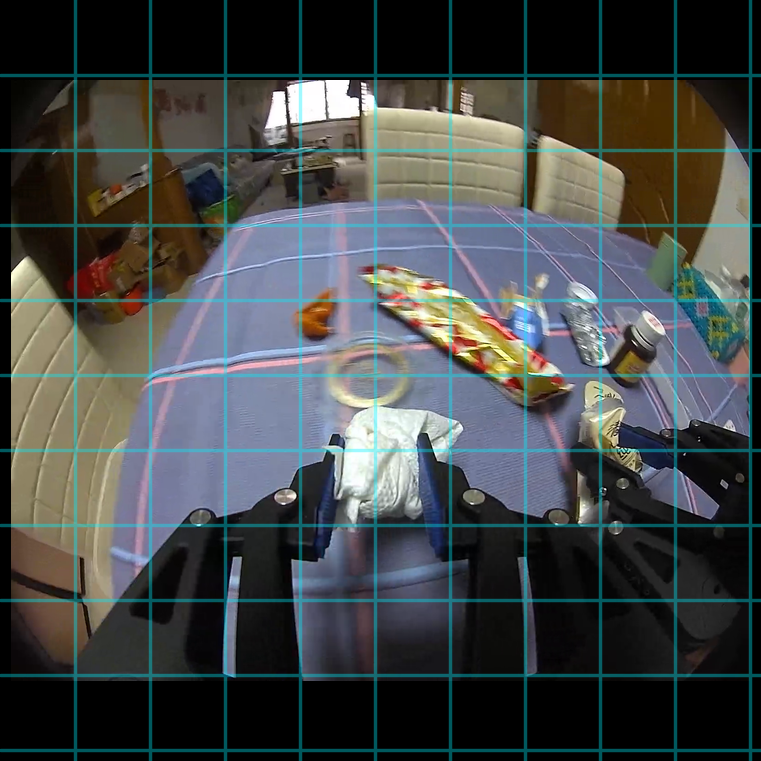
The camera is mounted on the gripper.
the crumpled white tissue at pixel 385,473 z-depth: 10.2 cm
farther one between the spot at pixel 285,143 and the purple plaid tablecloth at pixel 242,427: The spot at pixel 285,143
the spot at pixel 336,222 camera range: 39.6 cm
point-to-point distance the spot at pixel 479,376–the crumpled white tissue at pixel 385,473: 13.8 cm
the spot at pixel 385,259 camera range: 31.8 cm
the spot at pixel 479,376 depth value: 21.2 cm
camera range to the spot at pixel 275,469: 16.7 cm
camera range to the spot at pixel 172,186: 127.4 cm
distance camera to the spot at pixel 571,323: 23.5 cm
